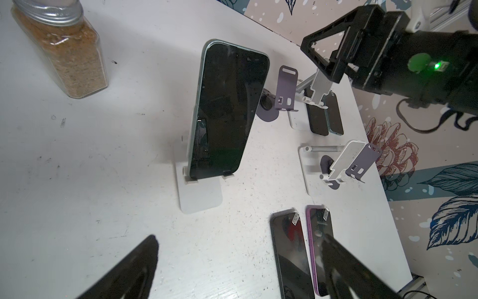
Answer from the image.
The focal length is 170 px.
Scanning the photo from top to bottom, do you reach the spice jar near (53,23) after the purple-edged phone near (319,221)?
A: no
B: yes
A
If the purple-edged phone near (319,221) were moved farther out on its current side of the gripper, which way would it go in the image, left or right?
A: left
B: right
B
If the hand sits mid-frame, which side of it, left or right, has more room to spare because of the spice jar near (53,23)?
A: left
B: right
B
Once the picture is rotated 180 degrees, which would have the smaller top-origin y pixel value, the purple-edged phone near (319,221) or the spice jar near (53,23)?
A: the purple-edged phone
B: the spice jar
A
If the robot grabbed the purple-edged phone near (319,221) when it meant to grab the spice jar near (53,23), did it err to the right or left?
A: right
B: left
A
